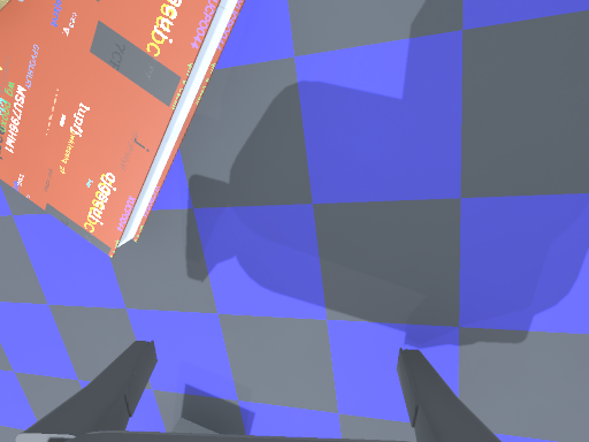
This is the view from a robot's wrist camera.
Horizontal and vertical move so the jaws point at the spot at column 63, row 203? Report lengths in centimeters. Answer: left: 8.9 and up: 5.1
Up or down, going by the wrist camera, to point the end effector at the spot at column 174, row 362? Answer: down
find the forward offset of the spot at column 174, row 362 from the fingertips along the gripper's pointing direction
Report lengths in centimeters. Digits only. Answer: 3.4
The spot at column 169, row 196 relative to the end effector axis, up/down, as seen from the wrist camera? Report lengths in centimeters. Answer: up: 5.2
Determine the left-right offset of the spot at column 169, row 196 from the fingertips. Report lengths in centimeters. Answer: left: 4.7
Is the spot at column 174, row 362 on the left or right of the gripper as seen in the photo? Answer: left
How far forward of the tool tip is the spot at column 63, row 203, along the tool axis? Report lengths in centimeters. Digits only. Answer: 3.0
